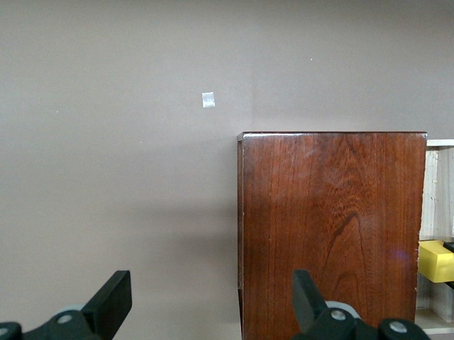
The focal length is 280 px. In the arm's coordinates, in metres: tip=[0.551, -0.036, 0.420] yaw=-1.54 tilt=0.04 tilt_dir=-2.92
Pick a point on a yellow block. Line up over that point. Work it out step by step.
Yellow block: pixel (435, 265)
Going straight down, the gripper lands at: (223, 177)
Gap right in the image ≈ 0.337 m
Gap up in the image ≈ -0.125 m
Image right, in the arm's axes = (cos(yaw), sin(yaw)) = (cos(-1.54), sin(-1.54)) = (0.031, -1.000)
Image up, in the arm's axes = (-sin(yaw), cos(yaw)) = (1.000, 0.031)
Move = gap right × image right + gap up × image up = 0.337 × (0.031, -1.000) + (-0.125) × (1.000, 0.031) = (-0.115, -0.341) m
Target = tip + move = (0.551, -0.036) + (-0.115, -0.341) = (0.436, -0.377) m
Length of the move = √((-0.115)² + (-0.341)²) = 0.360 m
Lined up to begin with (within 0.02 m)? 0.360 ≥ 0.02, so no
